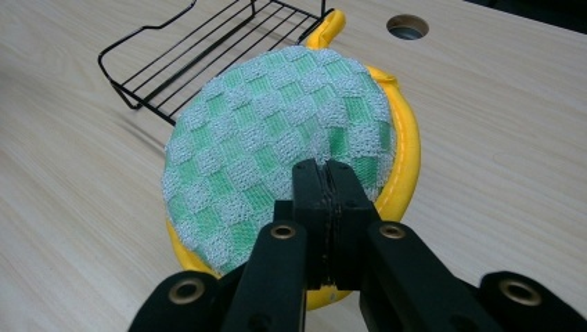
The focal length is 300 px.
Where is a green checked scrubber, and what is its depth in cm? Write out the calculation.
Location: (294, 107)
Edge pixels: (166, 201), (384, 93)
Apparent size = √((384 − 166)² + (201 − 93)²) = 243 px
Actual size ≈ 10.7 cm
Depth = focal length × actual size ÷ apparent size = 300 × 10.7 ÷ 243 = 13.2 cm
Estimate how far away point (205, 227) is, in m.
0.120
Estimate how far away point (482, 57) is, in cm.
32.8
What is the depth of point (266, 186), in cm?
11.7
